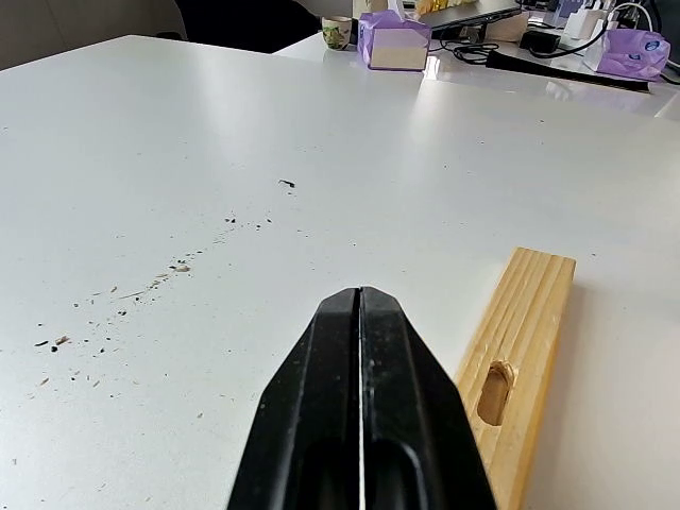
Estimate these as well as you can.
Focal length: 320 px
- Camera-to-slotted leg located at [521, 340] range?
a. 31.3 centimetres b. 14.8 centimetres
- b.
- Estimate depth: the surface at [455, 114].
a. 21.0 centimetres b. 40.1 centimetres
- b.
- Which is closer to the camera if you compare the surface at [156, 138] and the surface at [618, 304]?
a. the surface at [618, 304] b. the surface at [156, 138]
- a.
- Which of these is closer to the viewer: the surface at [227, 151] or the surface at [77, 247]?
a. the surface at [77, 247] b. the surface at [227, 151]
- a.
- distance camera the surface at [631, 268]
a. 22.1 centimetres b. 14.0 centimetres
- a.
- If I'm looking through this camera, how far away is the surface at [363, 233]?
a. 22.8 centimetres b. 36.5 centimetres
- a.
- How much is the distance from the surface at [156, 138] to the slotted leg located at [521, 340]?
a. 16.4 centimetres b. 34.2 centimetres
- b.
